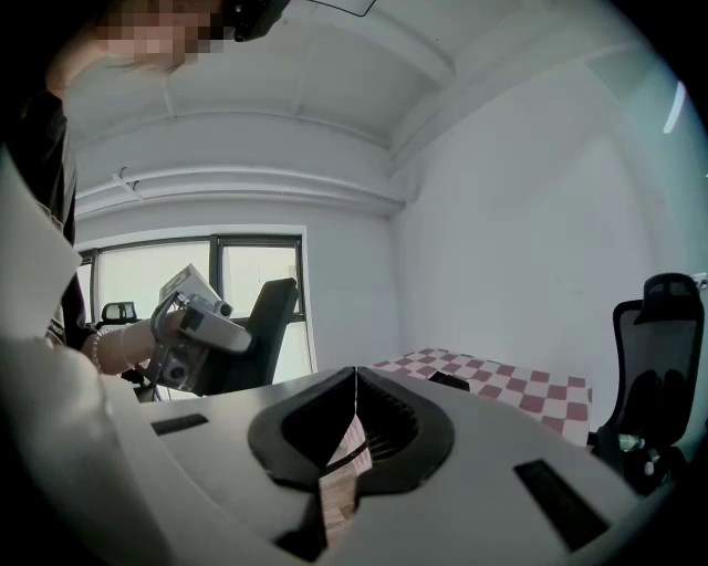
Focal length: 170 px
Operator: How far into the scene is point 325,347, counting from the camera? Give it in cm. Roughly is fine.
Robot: 161 centimeters
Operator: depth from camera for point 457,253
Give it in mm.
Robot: 1265 millimeters
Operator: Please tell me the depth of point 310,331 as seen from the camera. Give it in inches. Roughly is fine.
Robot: 65 inches
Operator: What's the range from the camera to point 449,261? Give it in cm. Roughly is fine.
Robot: 134 centimeters
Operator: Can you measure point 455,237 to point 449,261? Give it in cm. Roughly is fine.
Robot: 21 centimeters
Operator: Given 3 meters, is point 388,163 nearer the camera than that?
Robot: Yes
